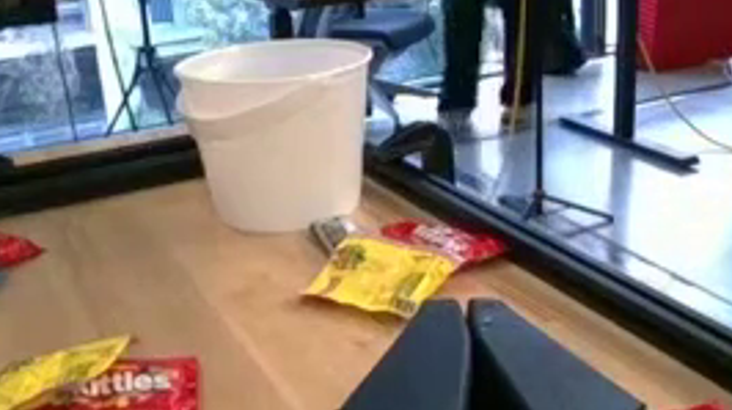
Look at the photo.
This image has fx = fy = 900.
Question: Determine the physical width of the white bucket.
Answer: 0.116 m

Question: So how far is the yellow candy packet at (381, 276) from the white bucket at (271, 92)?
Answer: 0.149 m

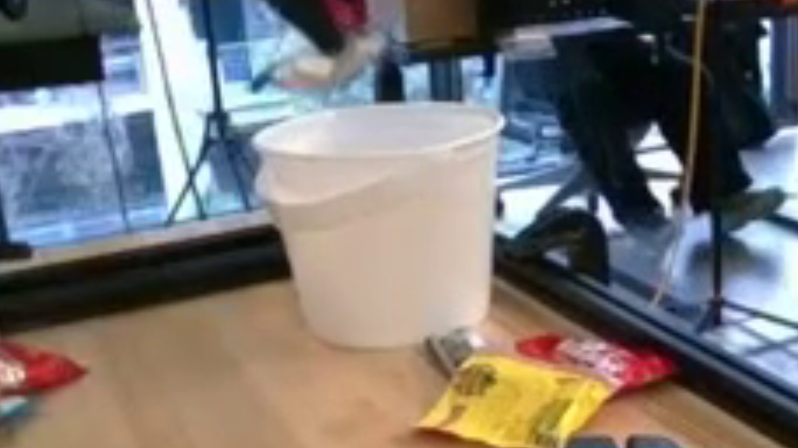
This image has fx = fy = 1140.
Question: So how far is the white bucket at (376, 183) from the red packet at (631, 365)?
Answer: 0.164 m

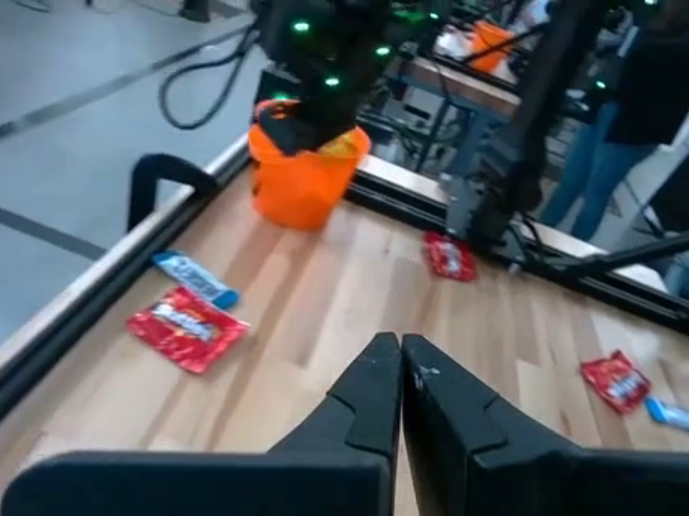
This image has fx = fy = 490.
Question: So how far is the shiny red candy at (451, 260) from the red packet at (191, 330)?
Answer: 0.371 m

